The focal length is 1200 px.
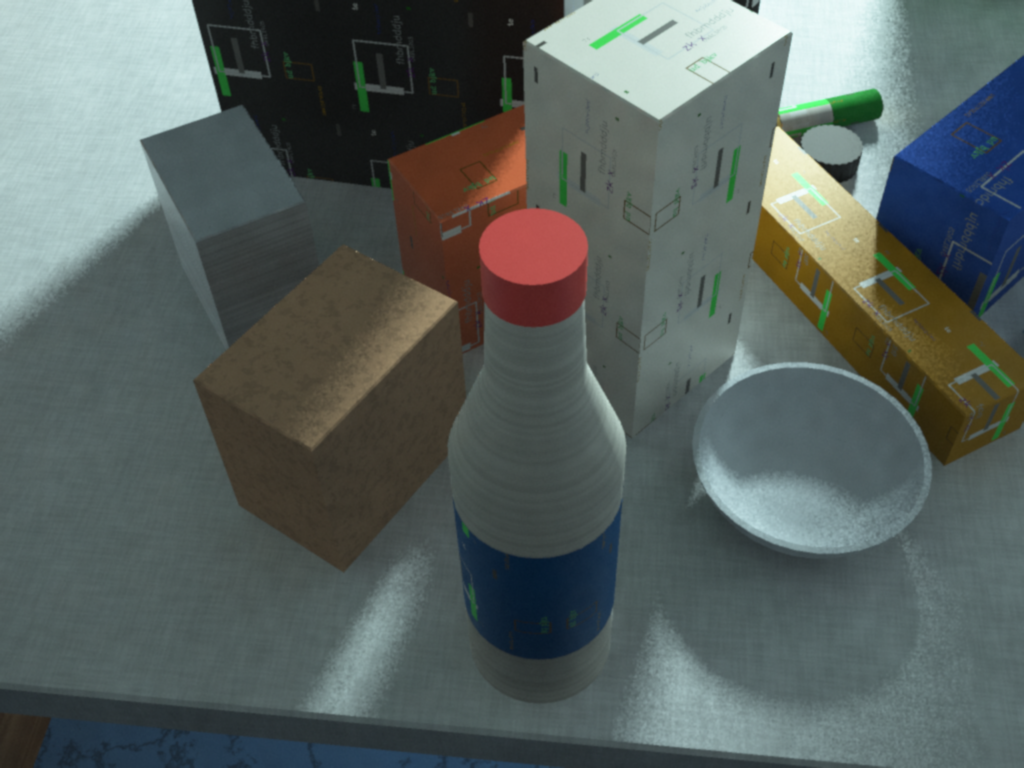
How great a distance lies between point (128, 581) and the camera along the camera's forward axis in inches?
20.91

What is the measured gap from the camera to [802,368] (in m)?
0.559

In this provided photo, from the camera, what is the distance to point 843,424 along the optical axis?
1.841 ft

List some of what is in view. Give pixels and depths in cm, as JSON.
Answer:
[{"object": "box", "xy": [656, 179], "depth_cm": 44.8}]

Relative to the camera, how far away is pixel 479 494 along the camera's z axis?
38.6 cm

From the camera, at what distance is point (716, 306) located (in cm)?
55.5

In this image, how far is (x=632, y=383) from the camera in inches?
21.37

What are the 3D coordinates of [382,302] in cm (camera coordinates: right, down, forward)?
(-5.5, -3.5, 50.7)

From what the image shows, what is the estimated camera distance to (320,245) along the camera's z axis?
2.175 feet

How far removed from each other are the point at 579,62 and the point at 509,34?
15.4cm

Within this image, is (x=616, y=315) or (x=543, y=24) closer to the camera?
(x=616, y=315)

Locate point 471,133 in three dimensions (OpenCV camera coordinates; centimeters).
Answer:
(-1.9, -12.0, 57.3)

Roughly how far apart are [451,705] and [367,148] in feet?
1.062

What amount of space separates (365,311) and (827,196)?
263 millimetres

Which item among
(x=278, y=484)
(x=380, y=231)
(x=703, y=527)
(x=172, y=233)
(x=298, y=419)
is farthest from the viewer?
(x=380, y=231)

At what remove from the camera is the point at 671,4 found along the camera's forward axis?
1.545 ft

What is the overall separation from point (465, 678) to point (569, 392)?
0.610 ft
